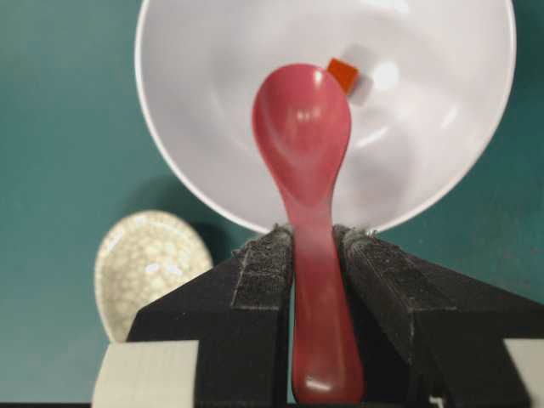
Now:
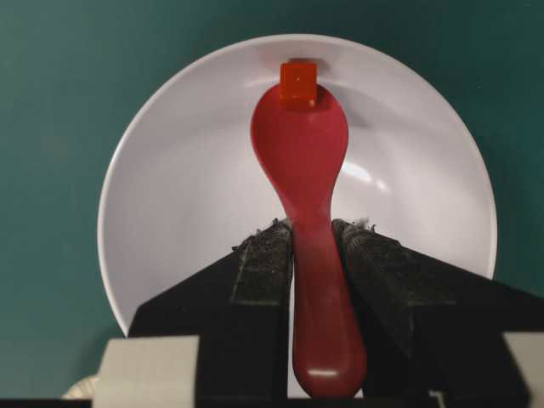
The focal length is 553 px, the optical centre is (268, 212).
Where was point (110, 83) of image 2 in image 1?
out of view
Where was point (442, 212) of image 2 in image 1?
[466, 35]
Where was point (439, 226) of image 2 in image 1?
[463, 51]
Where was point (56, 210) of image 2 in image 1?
[98, 68]
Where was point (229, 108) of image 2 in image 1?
out of view
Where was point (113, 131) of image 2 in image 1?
out of view
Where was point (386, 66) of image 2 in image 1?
out of view
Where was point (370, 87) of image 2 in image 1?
out of view
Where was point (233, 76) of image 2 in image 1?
out of view
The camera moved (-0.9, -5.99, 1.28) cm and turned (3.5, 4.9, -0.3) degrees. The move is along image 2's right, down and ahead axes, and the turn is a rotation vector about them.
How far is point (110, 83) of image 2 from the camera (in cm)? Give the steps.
Same point in image 1: out of view, so can't triangulate
Depth ≈ 28.1 cm
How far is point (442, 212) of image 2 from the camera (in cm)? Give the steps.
Same point in image 1: (466, 35)
Lens distortion: small
Without the rotation = (466, 35) rotated by (-3.5, -4.9, 0.3) degrees = (412, 77)
Parallax in y = 77 − 212 = -135 px
Pixels from centre = 77 − 212 = -135 px
Depth = (focal length × move down − pixels from centre × move ahead) ÷ parallax = (553 × (-5.99) − (-135) × 1.28) ÷ (-135) = (-3312.47 − (-172.8)) ÷ (-135) = -3139.67 ÷ (-135) = 23.3 cm
